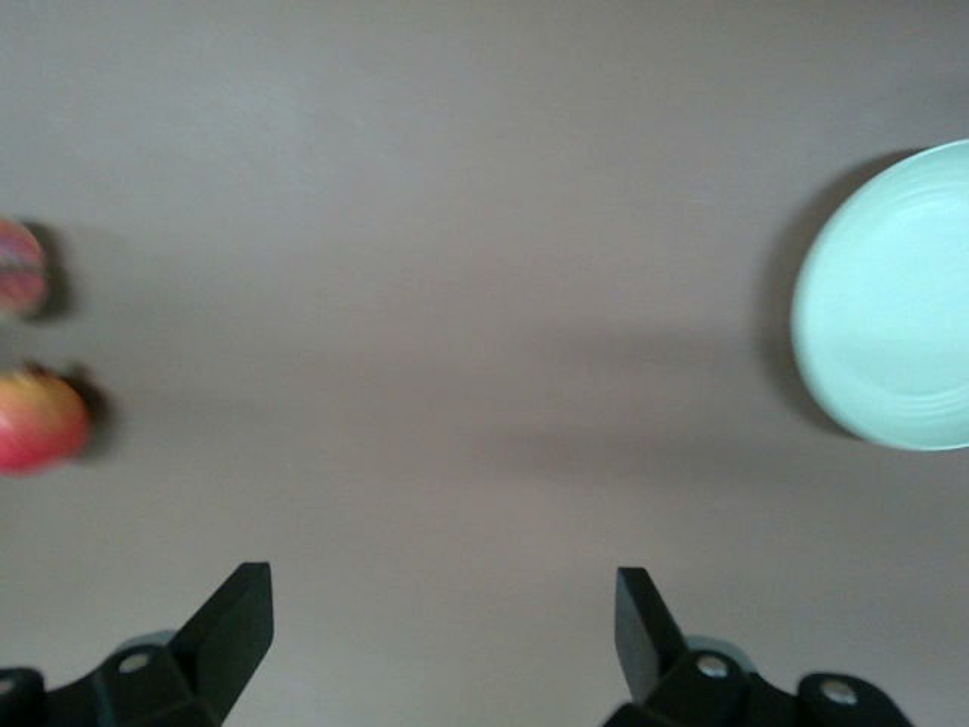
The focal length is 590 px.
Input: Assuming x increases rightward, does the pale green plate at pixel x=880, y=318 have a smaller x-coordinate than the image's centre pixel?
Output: no
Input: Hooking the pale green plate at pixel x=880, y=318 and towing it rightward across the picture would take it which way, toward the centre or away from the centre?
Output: away from the centre
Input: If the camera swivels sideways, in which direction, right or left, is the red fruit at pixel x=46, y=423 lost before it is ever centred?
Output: right
